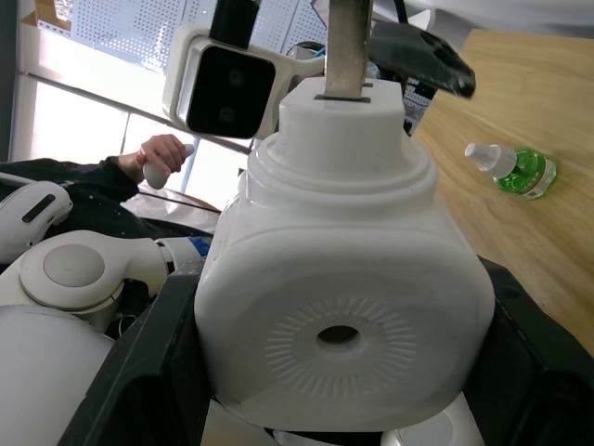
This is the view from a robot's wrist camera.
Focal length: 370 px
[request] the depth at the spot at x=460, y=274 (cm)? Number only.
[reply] 6.1
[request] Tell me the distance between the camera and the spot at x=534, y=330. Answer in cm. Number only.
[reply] 6.2
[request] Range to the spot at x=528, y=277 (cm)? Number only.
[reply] 33.3
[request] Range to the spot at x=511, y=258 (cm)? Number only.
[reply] 35.8
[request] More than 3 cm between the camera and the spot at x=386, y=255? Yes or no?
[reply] Yes.
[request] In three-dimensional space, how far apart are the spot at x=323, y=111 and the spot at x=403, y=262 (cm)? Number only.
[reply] 2.8
